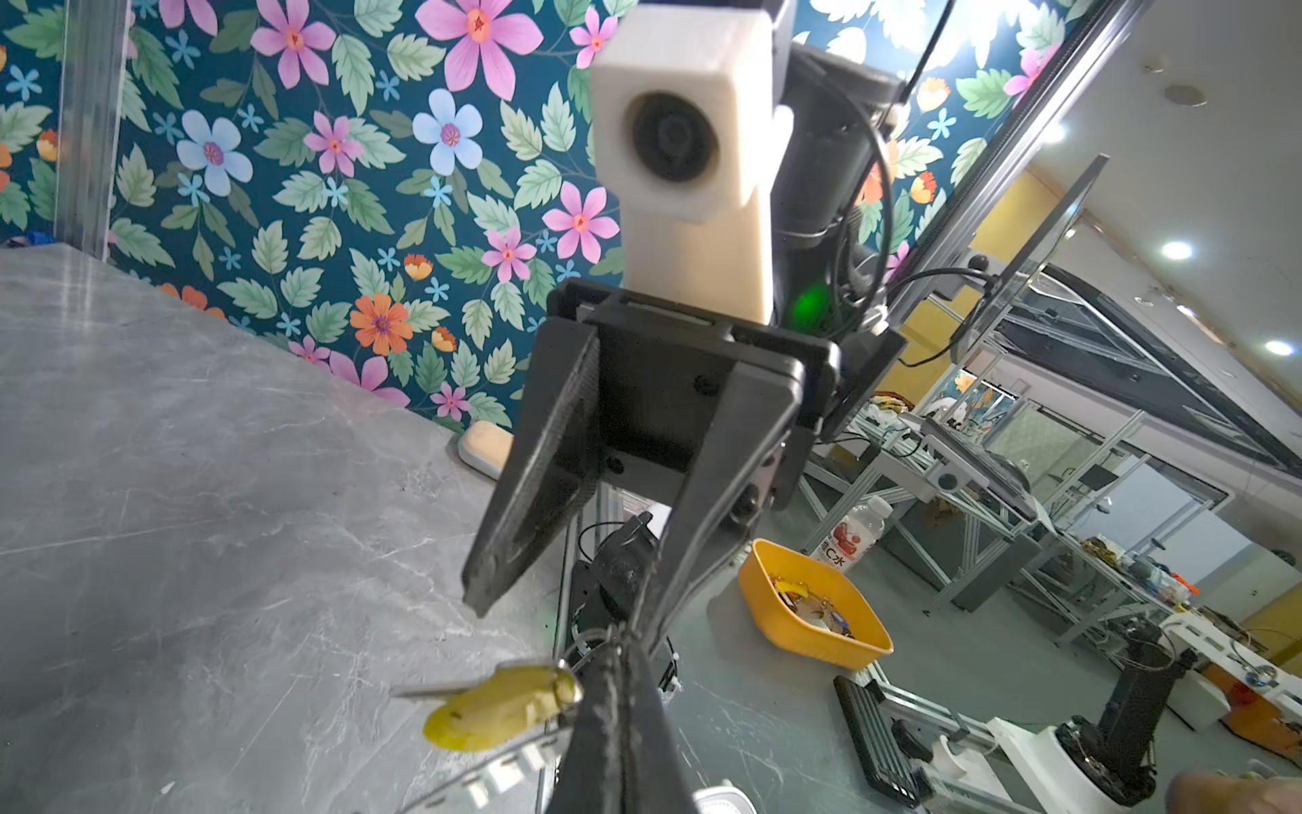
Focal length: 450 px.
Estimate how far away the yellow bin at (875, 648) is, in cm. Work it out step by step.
Actual size ≈ 25.7 cm
Edges: (738, 578), (891, 643)
Size in pixels = √((891 - 738)² + (643 - 578)²) = 166 px
Depth = focal length × actual size / size in pixels = 450 × 25.7 / 166 = 69.7 cm
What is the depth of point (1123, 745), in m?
0.647
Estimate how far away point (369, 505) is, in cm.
49.2
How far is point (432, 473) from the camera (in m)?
0.583
